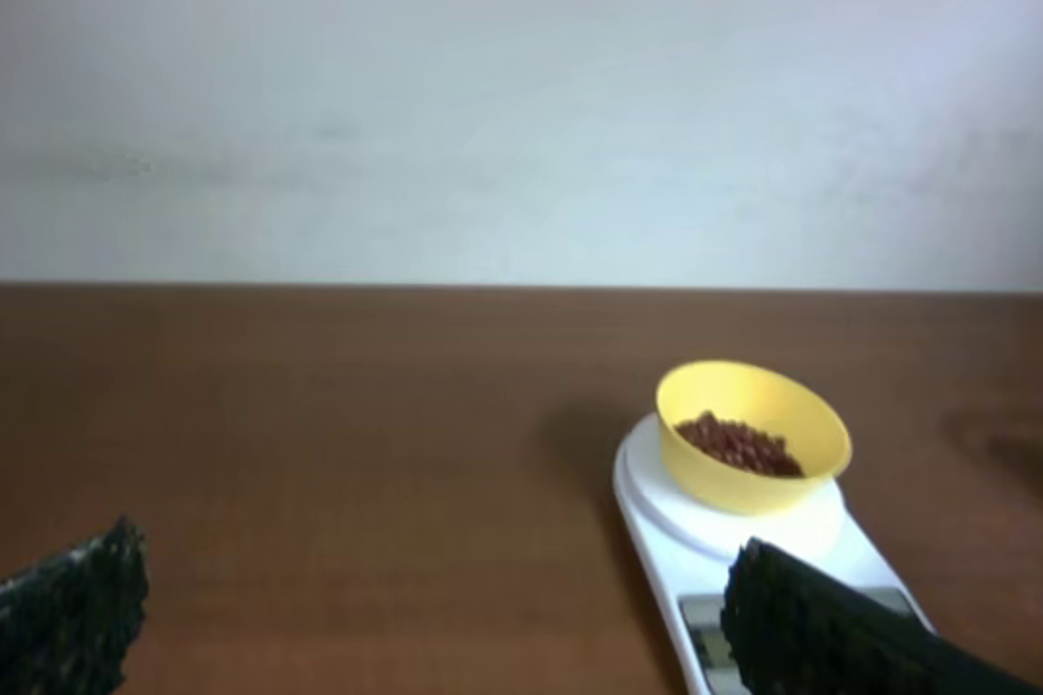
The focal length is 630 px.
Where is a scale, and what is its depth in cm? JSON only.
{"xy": [688, 537], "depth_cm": 39.2}
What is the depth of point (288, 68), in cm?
58.3
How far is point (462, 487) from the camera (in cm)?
45.9
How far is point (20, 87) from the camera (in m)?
0.574
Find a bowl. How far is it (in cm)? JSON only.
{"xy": [752, 396], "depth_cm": 45.5}
